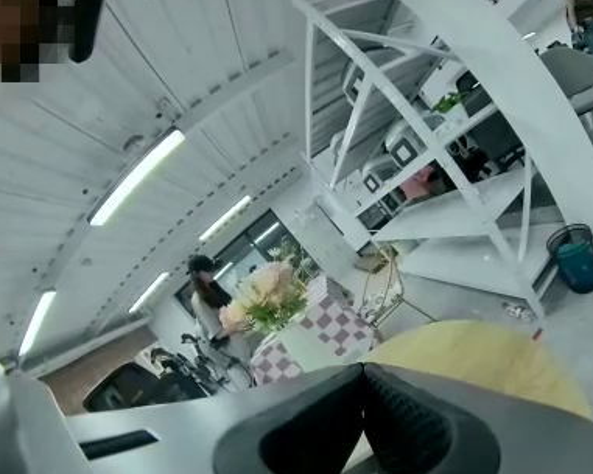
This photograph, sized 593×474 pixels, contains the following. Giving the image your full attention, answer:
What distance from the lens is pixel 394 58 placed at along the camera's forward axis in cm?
105.4

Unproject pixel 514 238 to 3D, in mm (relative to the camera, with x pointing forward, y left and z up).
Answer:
(1133, -1434, 9)

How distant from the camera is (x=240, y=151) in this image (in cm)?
368.0

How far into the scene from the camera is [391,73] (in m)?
0.941

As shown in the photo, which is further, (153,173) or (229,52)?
(153,173)

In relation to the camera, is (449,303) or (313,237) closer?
(449,303)

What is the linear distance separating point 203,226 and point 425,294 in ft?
12.635

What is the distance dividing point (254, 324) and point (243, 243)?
14.544ft

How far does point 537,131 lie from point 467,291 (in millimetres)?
1198

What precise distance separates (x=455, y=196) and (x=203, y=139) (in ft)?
9.385

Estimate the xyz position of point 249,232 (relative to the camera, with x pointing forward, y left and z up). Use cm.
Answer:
(480.7, 92.7, 9.4)

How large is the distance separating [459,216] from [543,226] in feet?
1.961

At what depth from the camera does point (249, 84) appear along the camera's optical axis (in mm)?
2301

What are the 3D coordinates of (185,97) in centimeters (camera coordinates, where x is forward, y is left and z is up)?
(212.8, 112.1, 132.4)

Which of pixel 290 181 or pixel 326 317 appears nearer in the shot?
pixel 326 317

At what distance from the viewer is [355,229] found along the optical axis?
4.963m

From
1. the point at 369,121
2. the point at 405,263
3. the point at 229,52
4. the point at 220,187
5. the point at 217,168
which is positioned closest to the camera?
the point at 369,121

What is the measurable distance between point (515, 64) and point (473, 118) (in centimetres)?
32.3

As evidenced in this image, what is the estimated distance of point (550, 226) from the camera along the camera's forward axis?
0.885m

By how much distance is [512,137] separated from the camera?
0.981 meters

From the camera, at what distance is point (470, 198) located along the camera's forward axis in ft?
2.594

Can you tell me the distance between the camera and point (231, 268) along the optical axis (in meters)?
4.716

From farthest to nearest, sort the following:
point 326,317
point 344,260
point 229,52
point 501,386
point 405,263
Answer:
point 344,260
point 405,263
point 229,52
point 326,317
point 501,386
